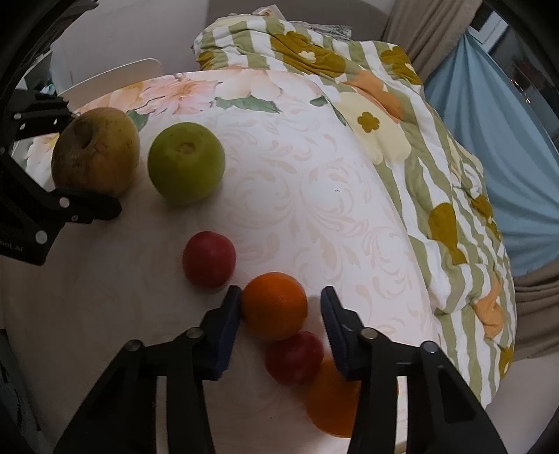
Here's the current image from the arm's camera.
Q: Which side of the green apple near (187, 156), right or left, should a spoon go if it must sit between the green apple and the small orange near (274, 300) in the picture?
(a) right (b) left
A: a
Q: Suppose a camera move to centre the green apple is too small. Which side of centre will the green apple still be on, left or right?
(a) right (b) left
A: b
